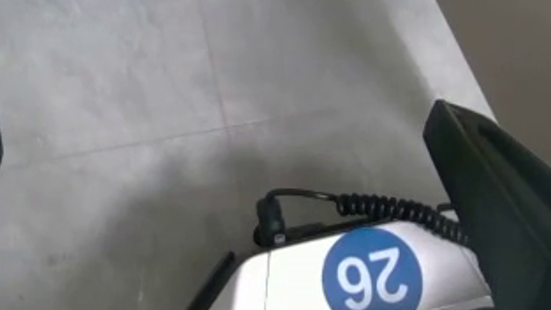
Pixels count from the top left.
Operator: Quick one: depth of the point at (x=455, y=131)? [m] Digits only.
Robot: 0.138
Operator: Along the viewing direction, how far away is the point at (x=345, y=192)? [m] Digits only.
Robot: 0.839
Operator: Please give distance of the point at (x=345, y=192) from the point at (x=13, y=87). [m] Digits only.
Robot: 0.479
